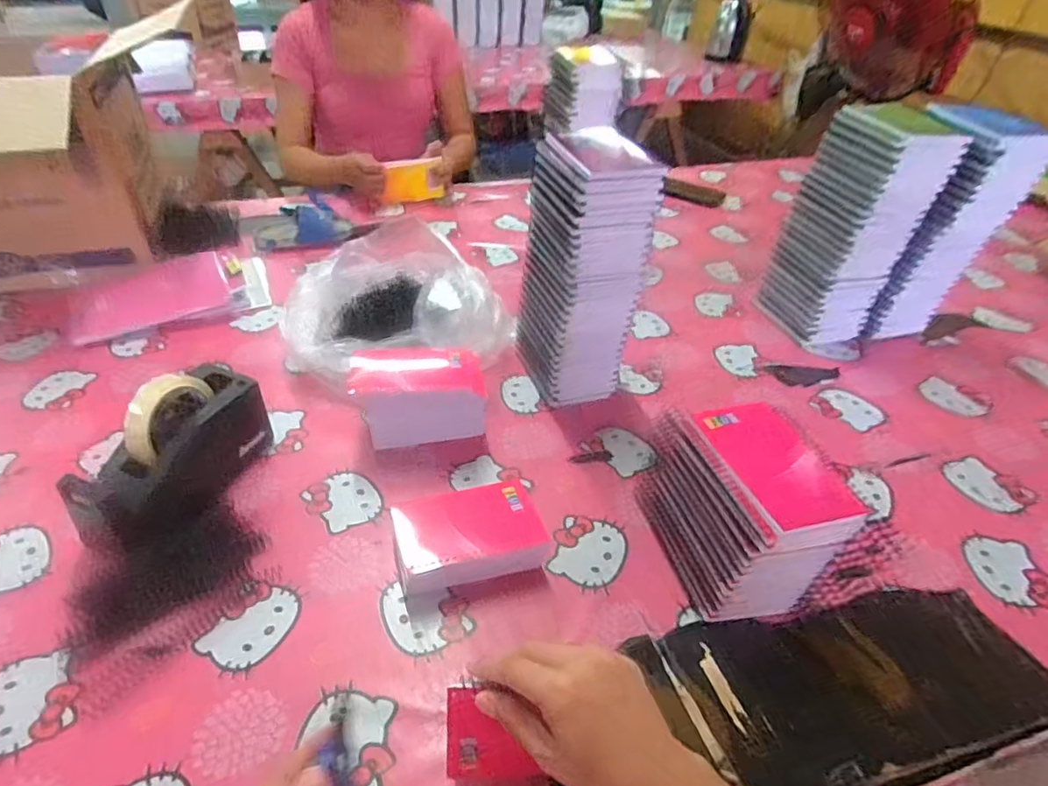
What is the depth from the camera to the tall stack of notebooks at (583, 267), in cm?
67.5
